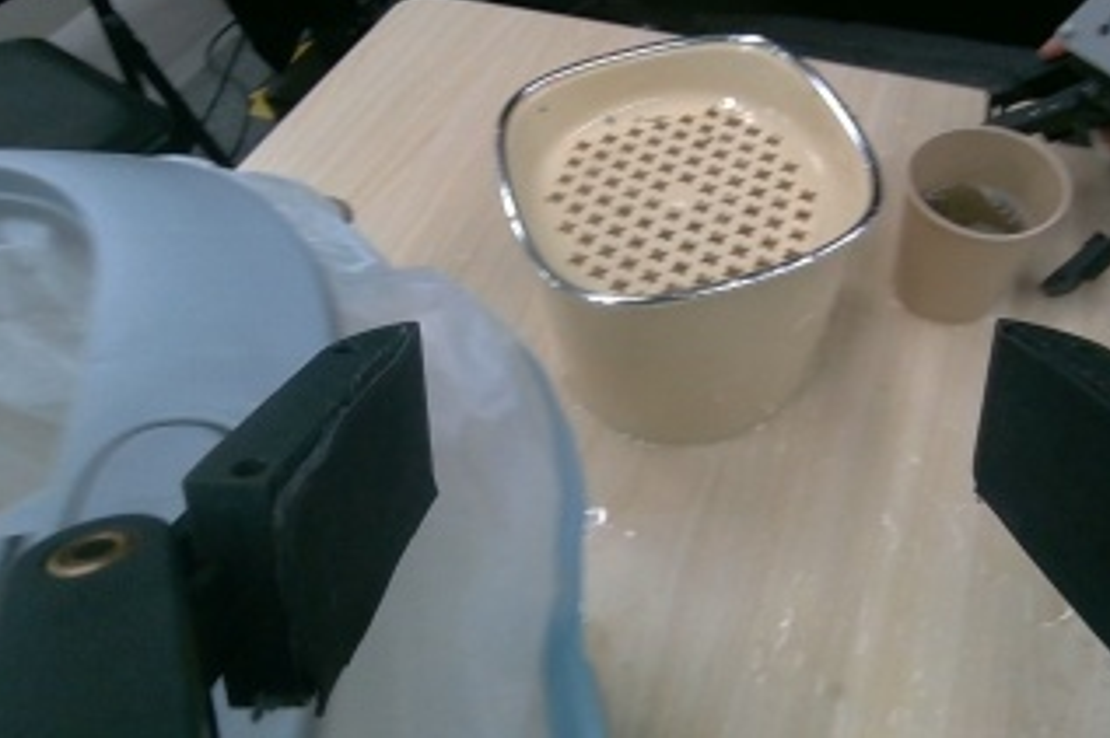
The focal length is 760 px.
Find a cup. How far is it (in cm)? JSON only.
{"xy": [989, 187], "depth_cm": 38.5}
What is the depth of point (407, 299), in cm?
14.7
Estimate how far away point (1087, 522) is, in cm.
7.8
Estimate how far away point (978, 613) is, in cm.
31.7
